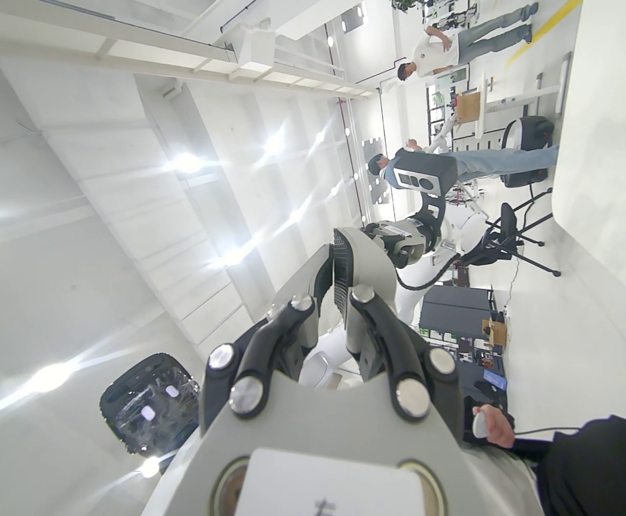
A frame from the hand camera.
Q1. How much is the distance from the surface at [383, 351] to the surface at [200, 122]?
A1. Approximately 3.97 m.

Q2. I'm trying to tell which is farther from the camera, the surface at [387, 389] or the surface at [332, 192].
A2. The surface at [332, 192].

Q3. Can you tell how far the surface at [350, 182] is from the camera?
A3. Approximately 6.07 m.

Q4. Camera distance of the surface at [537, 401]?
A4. Approximately 2.46 m.

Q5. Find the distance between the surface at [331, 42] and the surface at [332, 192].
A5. Approximately 3.53 m.

